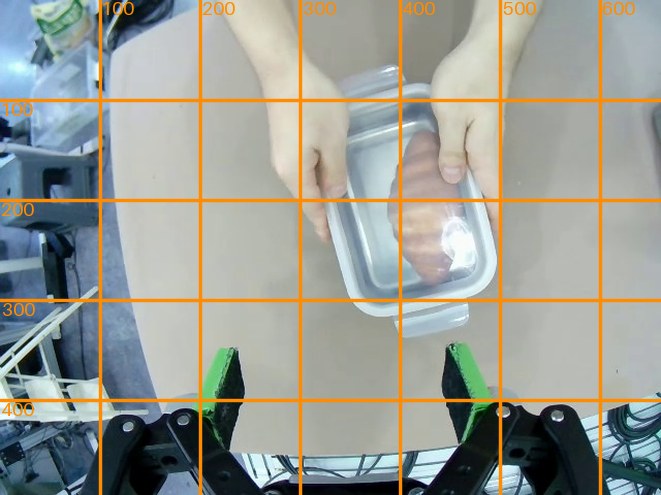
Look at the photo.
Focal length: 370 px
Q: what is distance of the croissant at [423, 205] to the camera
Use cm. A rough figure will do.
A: 32
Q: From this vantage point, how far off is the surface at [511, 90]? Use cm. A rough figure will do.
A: 33
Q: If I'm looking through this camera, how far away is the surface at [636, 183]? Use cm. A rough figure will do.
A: 31
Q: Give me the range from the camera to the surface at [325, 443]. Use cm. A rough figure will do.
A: 41
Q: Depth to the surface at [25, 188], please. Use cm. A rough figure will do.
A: 112
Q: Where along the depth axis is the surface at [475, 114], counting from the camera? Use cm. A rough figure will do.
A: 25
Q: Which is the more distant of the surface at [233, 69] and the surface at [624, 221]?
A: surface at [233, 69]
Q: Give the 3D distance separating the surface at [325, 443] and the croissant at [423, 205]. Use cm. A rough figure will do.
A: 30
